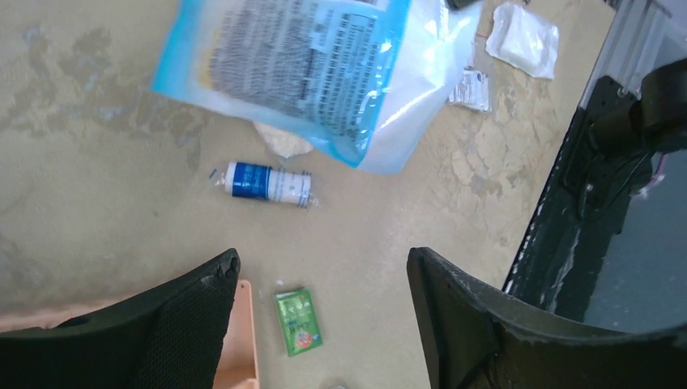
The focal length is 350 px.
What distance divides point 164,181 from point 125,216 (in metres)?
0.048

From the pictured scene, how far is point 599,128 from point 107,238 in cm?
58.9

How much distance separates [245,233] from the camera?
1.148ft

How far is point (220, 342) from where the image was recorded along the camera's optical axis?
0.127 meters

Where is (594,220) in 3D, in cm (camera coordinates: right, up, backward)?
(32.7, -2.9, -45.9)

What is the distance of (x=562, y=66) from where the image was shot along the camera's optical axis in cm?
50.3

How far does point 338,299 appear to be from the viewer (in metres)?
0.363

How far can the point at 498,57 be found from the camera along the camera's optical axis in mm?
470

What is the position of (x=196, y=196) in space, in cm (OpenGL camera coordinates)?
(-15.1, 0.1, -34.3)

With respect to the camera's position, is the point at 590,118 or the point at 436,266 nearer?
the point at 436,266

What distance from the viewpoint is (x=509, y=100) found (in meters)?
0.466

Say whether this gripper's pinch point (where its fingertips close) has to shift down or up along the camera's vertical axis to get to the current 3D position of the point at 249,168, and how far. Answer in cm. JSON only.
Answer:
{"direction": "up", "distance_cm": 5.3}

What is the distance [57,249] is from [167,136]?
13.7 centimetres

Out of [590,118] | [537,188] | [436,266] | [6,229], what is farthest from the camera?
[590,118]

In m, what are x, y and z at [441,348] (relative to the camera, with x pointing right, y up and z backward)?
(0.032, -0.051, -0.119)

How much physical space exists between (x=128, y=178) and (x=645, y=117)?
1.819 feet

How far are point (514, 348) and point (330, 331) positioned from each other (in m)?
0.310

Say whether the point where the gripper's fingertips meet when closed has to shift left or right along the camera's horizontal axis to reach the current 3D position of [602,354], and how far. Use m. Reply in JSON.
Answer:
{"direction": "right", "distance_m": 0.042}

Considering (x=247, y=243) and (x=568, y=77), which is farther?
(x=568, y=77)

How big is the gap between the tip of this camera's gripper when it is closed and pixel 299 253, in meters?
0.219

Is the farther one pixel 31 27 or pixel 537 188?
pixel 537 188

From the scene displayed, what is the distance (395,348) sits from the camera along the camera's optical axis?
371mm

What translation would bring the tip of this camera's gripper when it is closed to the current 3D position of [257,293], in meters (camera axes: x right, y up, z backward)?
(-0.083, -0.070, -0.195)

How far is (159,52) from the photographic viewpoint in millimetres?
357

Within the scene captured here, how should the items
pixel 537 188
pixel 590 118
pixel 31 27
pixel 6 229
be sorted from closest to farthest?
1. pixel 6 229
2. pixel 31 27
3. pixel 537 188
4. pixel 590 118

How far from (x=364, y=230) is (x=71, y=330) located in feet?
1.067

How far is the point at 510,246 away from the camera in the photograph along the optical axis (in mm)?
429
